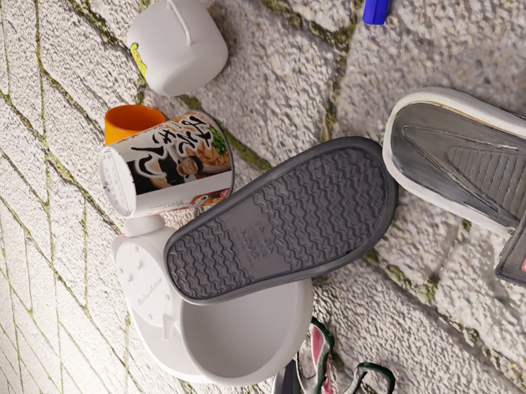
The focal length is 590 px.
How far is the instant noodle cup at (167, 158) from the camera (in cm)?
71.2
